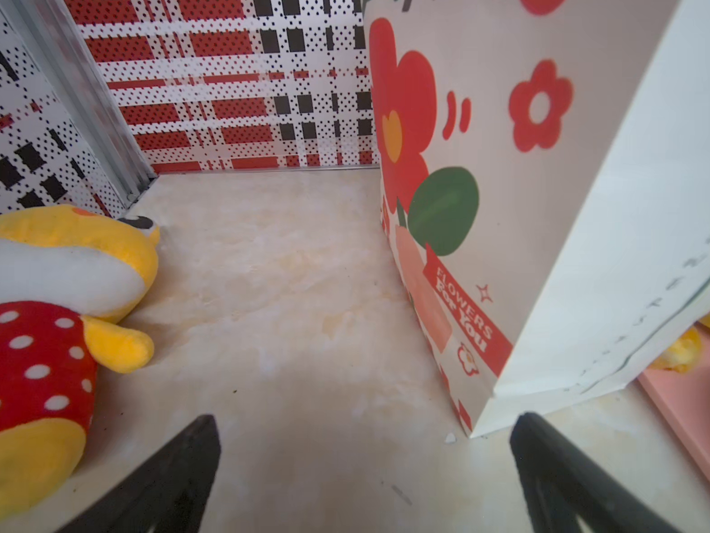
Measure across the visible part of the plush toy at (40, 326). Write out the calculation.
True span: about 17.0 cm
Edge pixels: (31, 505), (47, 207)
Span in the image = sqrt((47 - 31)^2 + (505 - 207)^2) = 298 px
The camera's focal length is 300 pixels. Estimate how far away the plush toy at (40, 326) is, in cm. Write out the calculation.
Depth = focal length * true span / span in the image = 300 * 17.0 / 298 = 17.1 cm
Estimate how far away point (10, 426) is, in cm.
14.3
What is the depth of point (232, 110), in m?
0.41
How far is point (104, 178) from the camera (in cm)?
39.7
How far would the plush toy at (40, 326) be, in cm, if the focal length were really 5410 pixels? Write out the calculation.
Depth = focal length * true span / span in the image = 5410 * 17.0 / 298 = 308.6 cm
